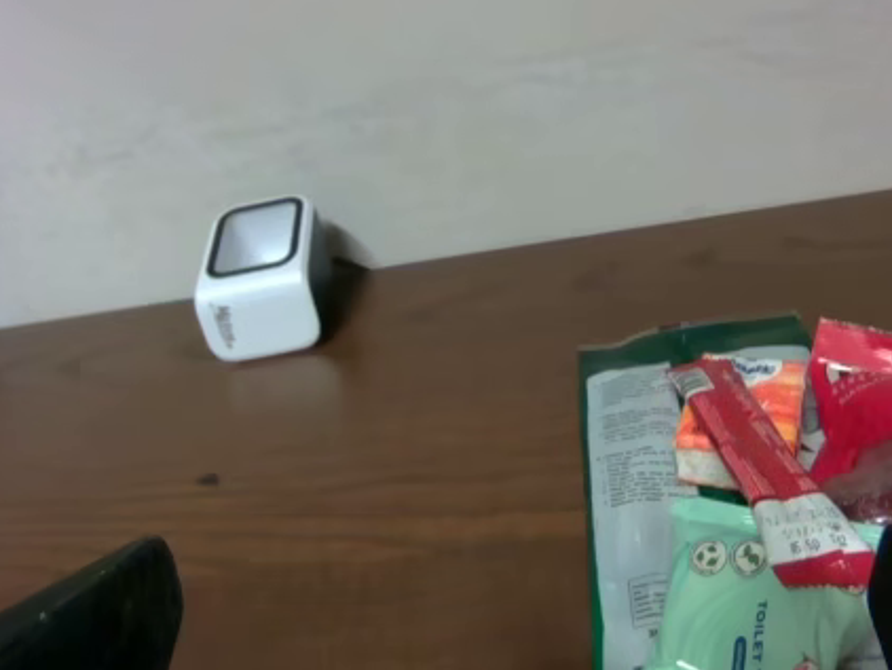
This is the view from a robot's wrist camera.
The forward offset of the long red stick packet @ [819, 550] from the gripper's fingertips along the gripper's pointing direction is 9.7 cm.
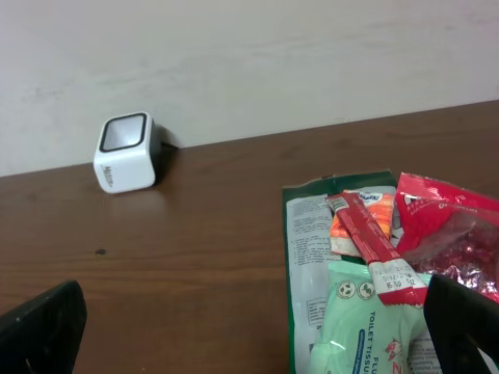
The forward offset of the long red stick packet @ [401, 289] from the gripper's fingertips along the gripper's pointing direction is 9.5 cm.
